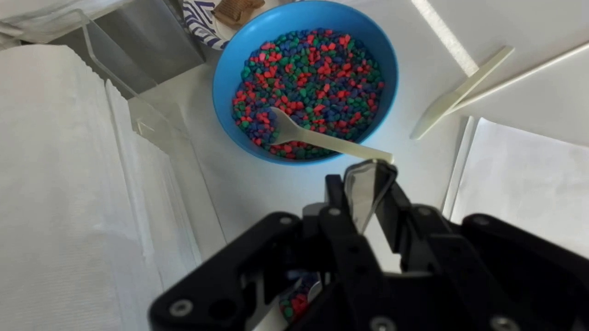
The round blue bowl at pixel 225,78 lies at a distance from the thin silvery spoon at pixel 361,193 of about 23.8 centimeters.
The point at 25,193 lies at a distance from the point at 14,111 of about 5.3 centimeters.
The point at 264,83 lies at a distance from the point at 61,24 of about 19.3 centimeters.
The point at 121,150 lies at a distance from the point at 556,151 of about 38.5 centimeters.
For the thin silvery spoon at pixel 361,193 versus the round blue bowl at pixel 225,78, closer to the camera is the thin silvery spoon.
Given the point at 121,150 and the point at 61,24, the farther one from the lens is the point at 61,24.
